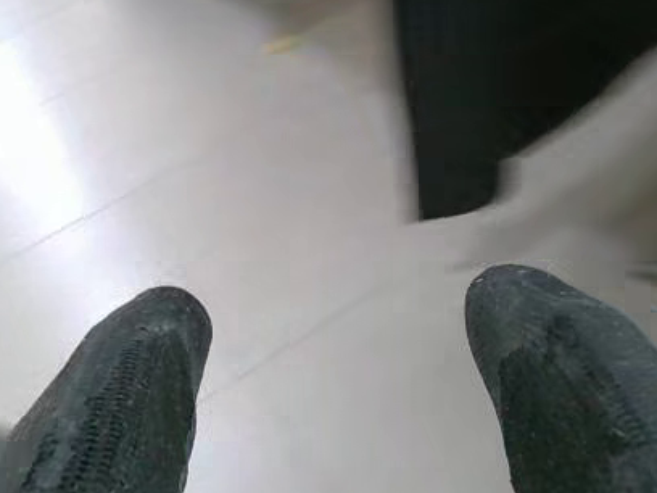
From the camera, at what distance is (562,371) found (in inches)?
2.88

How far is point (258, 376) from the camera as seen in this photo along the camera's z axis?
96.2 centimetres

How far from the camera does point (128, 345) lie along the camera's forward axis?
0.078 meters

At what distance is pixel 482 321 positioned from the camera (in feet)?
0.328

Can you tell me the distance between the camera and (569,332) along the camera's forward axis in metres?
0.075

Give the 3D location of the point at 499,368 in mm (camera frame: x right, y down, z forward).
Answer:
(23, 16, 89)

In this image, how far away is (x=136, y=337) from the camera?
0.261 ft

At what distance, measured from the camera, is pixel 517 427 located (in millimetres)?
86

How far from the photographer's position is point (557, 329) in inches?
3.01

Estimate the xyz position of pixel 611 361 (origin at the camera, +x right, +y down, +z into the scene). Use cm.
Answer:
(2.9, 1.2, 7.0)

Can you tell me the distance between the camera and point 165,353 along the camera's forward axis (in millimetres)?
82
